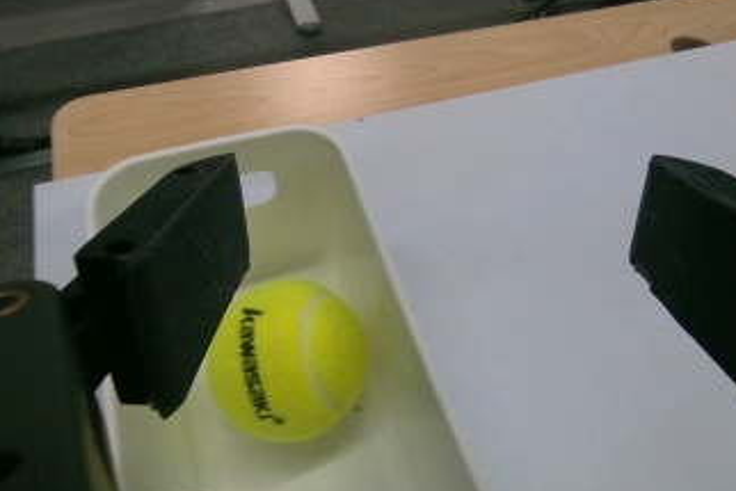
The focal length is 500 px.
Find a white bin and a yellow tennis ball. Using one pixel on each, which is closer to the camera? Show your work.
White bin: pixel (330, 236), depth ≈ 25.3 cm
Yellow tennis ball: pixel (289, 359), depth ≈ 18.9 cm
Compare the depths: 18.9 < 25.3
Closer to the camera: yellow tennis ball
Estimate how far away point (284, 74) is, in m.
0.403
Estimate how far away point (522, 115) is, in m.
0.370
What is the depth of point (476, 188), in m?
0.325
